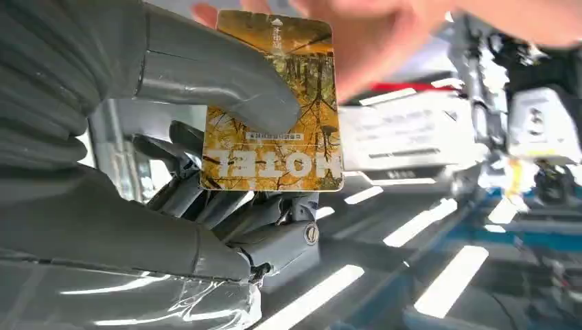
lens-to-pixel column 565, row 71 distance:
1.40 m.
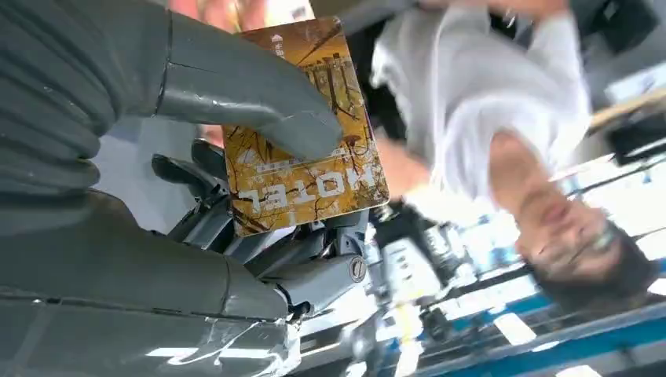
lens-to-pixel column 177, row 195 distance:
1.36 m.
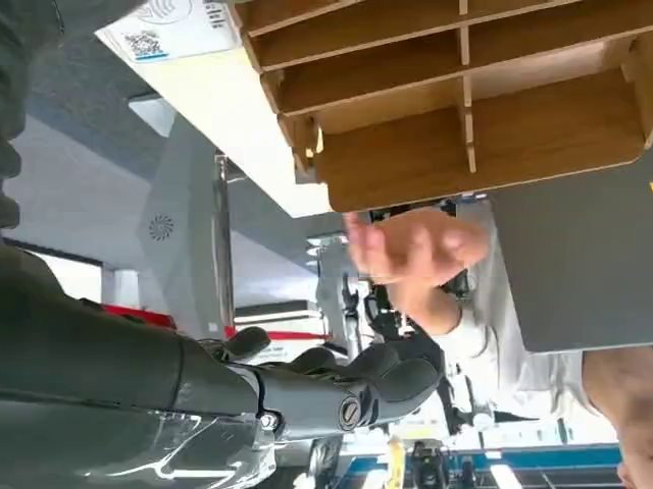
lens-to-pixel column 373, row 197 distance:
0.30 m.
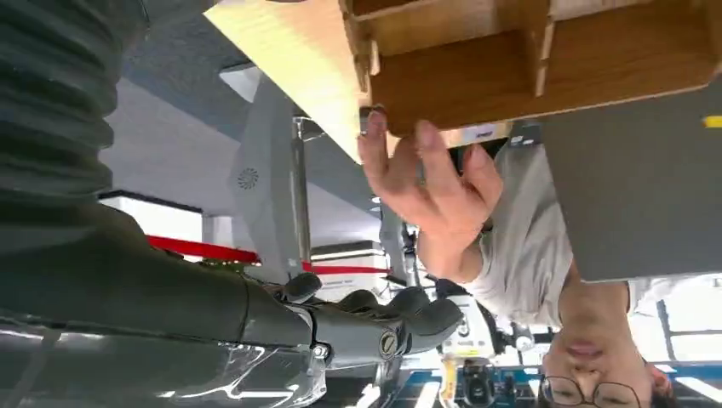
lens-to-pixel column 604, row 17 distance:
0.24 m.
